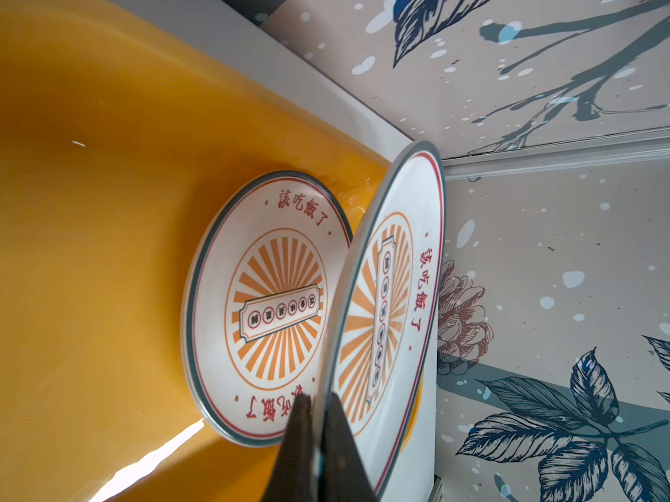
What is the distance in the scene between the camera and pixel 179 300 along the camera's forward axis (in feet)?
0.520

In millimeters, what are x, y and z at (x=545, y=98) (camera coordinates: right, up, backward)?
(282, 194, -399)

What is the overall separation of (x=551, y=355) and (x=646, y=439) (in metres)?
0.165

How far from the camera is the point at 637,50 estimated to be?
30.5 centimetres

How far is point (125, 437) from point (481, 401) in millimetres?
739

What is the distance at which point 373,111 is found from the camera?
15.52 inches

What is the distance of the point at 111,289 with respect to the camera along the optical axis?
0.130 m

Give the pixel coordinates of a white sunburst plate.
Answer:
(387,305)

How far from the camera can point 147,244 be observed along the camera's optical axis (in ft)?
0.464

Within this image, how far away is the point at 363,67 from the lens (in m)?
0.300

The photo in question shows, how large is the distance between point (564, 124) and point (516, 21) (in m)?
0.316

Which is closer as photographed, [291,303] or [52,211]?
[52,211]

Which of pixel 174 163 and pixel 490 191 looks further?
pixel 490 191

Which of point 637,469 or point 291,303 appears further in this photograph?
point 637,469

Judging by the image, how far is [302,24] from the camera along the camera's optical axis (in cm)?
23.0

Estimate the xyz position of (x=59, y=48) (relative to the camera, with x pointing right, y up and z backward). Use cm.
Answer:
(-7.3, 5.0, -6.8)

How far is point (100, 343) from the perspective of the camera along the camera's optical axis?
128 millimetres

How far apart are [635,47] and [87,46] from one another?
1.483ft
